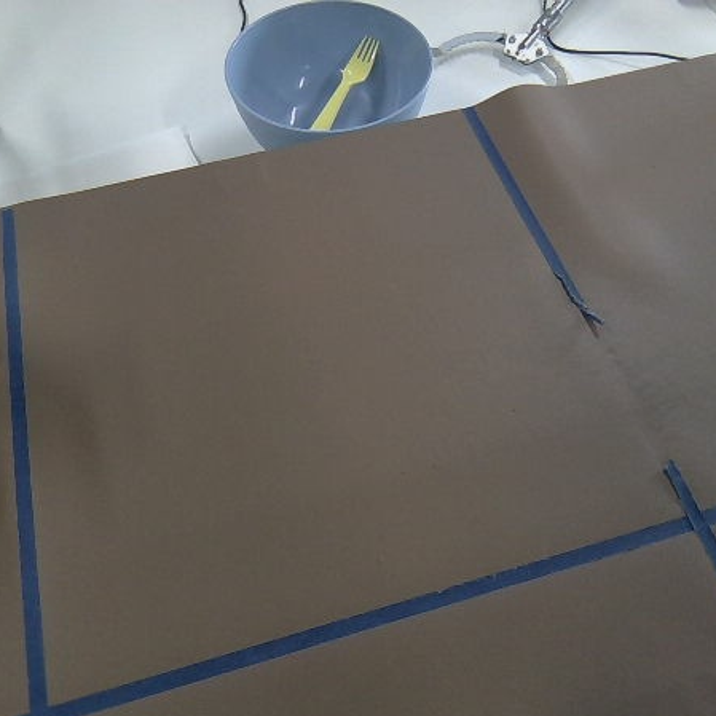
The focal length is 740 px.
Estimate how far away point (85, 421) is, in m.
0.50
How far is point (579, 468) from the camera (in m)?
0.47
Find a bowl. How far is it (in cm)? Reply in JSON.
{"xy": [287, 59], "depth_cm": 74.7}
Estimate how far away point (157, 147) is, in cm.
77.6
